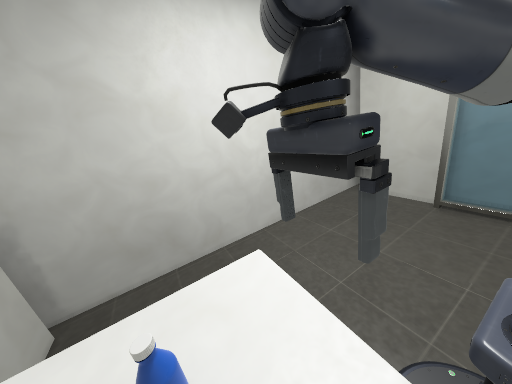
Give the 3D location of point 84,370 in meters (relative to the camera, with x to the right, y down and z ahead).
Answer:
(-0.445, 0.463, 0.486)

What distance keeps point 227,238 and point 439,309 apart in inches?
78.86

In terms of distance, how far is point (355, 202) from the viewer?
2.95 metres

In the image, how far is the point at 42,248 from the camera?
1567 millimetres

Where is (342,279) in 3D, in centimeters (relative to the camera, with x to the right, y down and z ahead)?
(75.8, 76.7, 164.2)

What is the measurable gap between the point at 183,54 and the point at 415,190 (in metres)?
3.35

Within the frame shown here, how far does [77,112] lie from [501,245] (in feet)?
12.55

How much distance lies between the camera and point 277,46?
0.606 feet

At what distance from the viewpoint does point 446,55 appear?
157 millimetres

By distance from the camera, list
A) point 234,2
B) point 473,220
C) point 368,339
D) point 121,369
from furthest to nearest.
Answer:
point 473,220
point 234,2
point 368,339
point 121,369

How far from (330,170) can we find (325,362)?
479 millimetres

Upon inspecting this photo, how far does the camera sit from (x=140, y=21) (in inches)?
62.61

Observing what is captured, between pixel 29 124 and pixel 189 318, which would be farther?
pixel 29 124

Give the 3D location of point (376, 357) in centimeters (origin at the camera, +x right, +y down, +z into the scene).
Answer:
(26.2, 36.0, 40.8)

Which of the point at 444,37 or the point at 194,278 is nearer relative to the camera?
the point at 444,37

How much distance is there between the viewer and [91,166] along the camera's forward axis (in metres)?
1.62

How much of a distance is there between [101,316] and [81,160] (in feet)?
4.64

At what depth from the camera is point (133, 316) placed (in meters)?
0.62

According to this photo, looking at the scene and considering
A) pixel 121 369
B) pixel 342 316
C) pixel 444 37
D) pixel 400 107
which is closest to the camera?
pixel 444 37

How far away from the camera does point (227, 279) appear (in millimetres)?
701

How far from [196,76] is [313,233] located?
219.5cm

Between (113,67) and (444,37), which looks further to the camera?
(113,67)

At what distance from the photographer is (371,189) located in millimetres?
145
